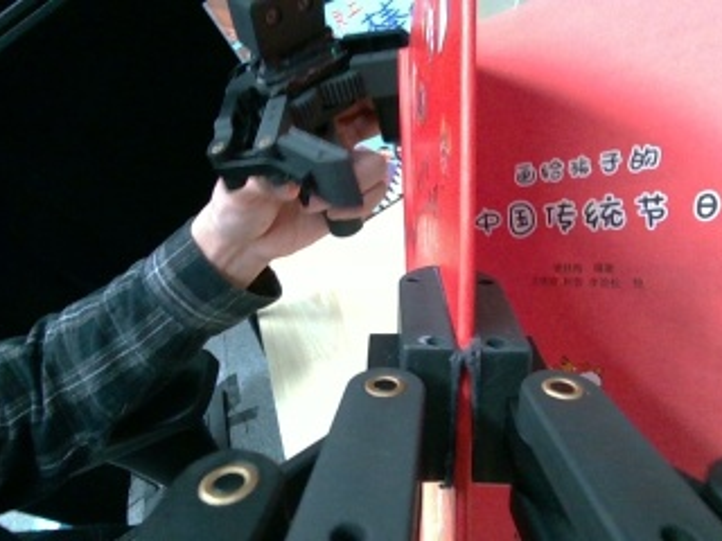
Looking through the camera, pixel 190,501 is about 5 cm away.
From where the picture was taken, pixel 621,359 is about 21 cm away.
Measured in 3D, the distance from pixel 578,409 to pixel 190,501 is 5 cm.
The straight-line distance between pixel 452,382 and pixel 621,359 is 16 cm.
